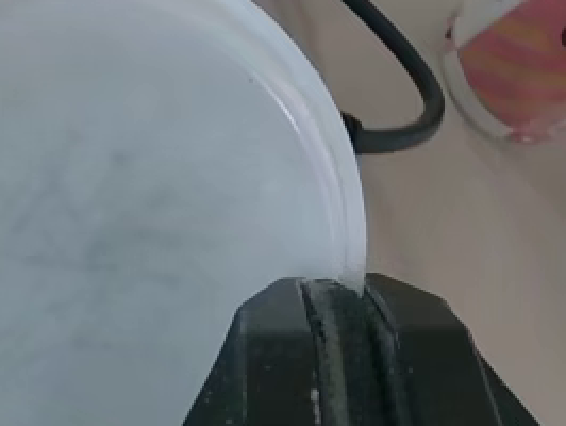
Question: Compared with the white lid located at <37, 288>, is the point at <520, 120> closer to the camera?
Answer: no

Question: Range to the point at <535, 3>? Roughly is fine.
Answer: 28 cm

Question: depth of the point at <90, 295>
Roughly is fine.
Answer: 11 cm

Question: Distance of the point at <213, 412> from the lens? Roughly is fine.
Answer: 7 cm

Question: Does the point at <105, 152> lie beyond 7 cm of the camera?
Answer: yes

